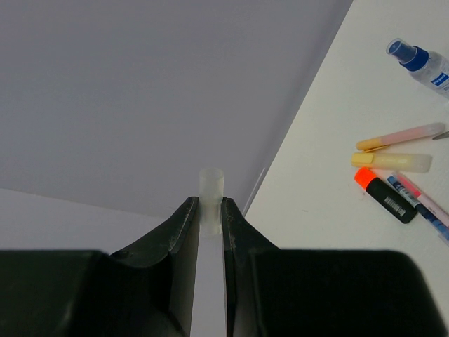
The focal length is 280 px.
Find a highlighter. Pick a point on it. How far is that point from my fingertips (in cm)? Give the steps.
Where the fingertips would meet: pixel (211, 204), depth ≈ 14.9 cm
Highlighter: pixel (386, 196), depth ≈ 37.4 cm
Forward = object depth − fingertip depth = 37.4 − 14.9 = 22.5 cm
Right of the fingertips ≈ 23.2 cm
Down from the fingertips ≈ 1.5 cm
Distance = √(forward² + right² + down²) = √(22.5² + 23.2² + 1.5²) = 32.4 cm
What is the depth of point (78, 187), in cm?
62.3
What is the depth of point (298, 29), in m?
0.601
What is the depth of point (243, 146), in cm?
69.2
